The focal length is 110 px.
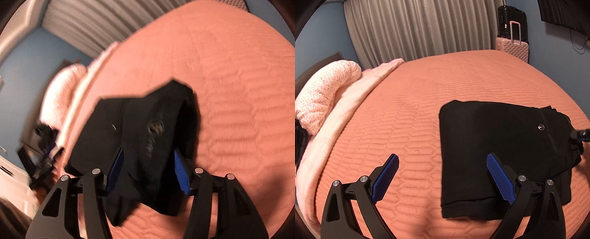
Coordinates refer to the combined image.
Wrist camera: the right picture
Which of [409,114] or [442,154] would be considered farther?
[409,114]

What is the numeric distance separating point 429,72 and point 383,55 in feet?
4.562

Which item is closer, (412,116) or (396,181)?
(396,181)

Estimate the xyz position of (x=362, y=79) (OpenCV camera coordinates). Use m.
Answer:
(-0.704, -0.386, 0.752)

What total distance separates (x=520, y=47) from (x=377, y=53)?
2101 mm

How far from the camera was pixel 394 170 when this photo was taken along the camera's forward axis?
9.7 centimetres

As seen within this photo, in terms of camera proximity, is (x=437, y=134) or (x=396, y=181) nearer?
(x=396, y=181)

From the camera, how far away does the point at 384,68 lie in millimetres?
886

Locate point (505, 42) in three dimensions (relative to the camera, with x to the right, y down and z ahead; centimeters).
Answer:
(74.6, -97.9, 95.4)

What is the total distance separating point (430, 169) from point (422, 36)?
163.3 centimetres

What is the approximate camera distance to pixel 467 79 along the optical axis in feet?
1.570

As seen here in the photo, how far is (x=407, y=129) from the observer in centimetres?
30.5

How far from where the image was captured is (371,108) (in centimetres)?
45.1

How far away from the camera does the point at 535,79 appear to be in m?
0.429

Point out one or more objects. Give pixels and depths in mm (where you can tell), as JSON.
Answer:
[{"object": "orange bedspread", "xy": [424, 91], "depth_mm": 449}, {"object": "black pants", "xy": [497, 147]}]

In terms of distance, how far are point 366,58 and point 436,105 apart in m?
2.019

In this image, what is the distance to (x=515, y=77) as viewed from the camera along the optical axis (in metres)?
0.455

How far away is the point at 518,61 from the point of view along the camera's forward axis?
653 mm
